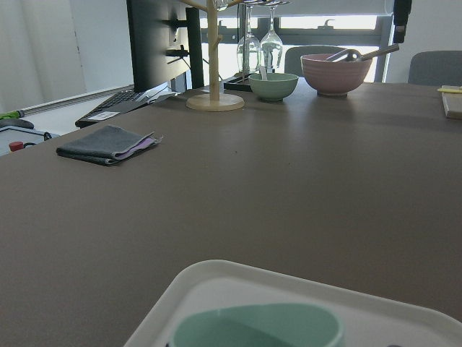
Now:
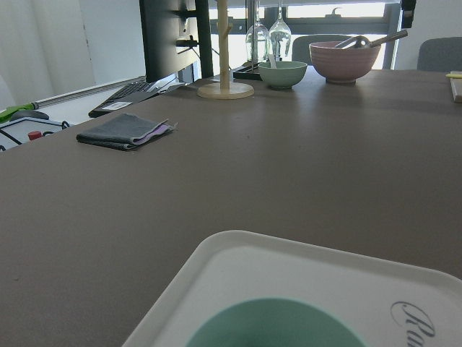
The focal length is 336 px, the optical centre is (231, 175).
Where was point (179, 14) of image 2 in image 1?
[169, 23]
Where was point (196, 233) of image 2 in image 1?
[174, 261]
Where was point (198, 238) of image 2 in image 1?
[176, 267]
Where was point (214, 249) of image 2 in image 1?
[191, 281]
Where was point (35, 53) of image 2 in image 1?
[25, 59]
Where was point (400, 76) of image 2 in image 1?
[391, 89]
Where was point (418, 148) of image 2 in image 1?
[410, 167]
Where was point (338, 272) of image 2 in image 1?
[326, 309]
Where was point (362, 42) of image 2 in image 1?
[354, 55]
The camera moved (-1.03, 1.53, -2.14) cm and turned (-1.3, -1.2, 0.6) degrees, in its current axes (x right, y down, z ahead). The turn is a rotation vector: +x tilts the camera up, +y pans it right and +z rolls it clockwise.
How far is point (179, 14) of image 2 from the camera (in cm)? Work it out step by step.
Same point in image 1: (169, 23)
Lens distortion: small
Without the rotation = (169, 23) rotated by (1.3, 1.2, -0.6) degrees = (174, 15)
Parallax in x = 174 − 179 = -5 px, too small to triangulate
Estimated depth ≈ 101.4 cm
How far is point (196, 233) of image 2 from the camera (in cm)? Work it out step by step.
Same point in image 1: (174, 261)
Lens distortion: small
Without the rotation = (174, 261) rotated by (1.3, 1.2, -0.6) degrees = (182, 253)
Parallax in y = 253 − 233 = 20 px
Pixels from centre = 253 − 175 = 78 px
Depth = (focal length × move down − pixels from centre × move ahead) / parallax = (336 × 1.53 − 78 × (-2.14)) / 20 = (514.08 − (-166.92)) / 20 = 681 / 20 = 34.0 cm
